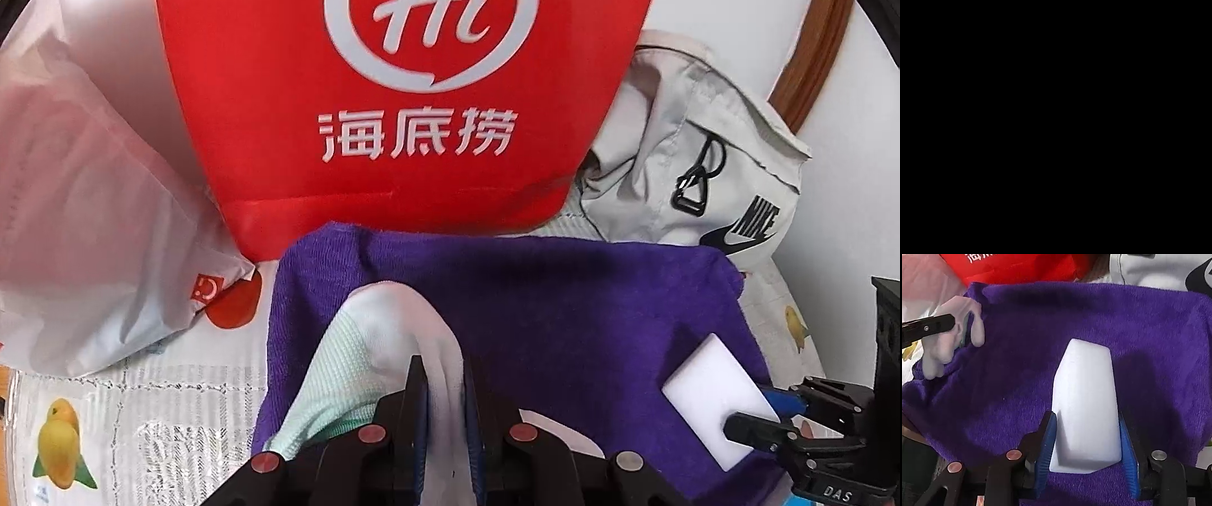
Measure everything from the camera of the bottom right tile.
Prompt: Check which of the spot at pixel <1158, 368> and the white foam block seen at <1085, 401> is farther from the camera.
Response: The spot at pixel <1158, 368>

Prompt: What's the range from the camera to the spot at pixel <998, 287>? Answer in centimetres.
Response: 24.8 centimetres

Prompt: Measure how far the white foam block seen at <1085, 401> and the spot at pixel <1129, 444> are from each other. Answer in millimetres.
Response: 39 millimetres

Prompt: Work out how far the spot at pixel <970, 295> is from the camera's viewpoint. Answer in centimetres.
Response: 26.6 centimetres

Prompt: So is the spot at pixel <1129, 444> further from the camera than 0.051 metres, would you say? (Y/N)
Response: Y

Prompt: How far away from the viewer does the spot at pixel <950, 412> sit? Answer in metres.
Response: 0.216 metres

